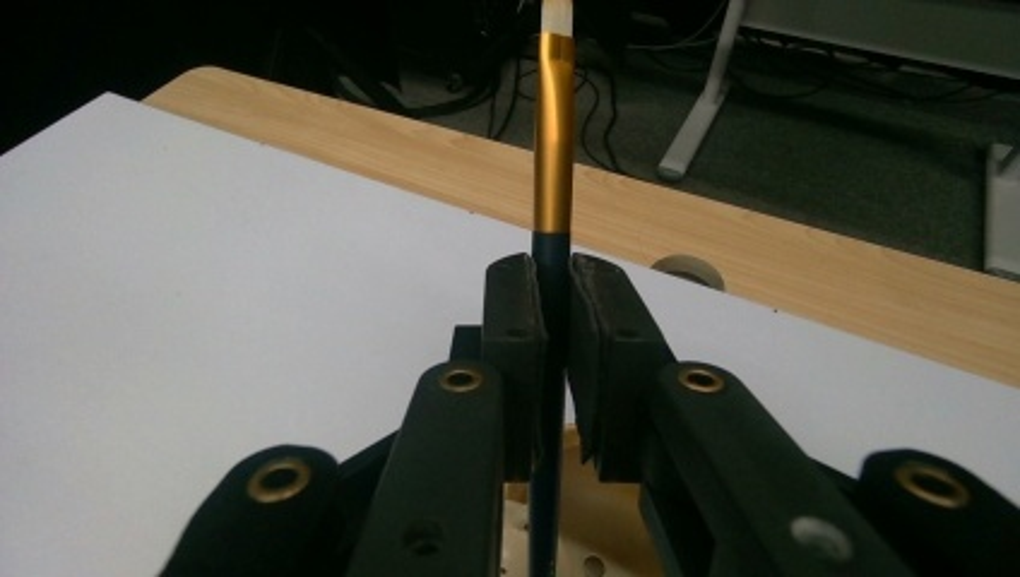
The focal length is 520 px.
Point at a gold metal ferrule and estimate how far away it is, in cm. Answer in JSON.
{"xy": [554, 119], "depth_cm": 8.2}
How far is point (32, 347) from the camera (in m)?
0.32
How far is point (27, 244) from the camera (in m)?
0.37
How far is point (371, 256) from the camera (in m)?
0.35
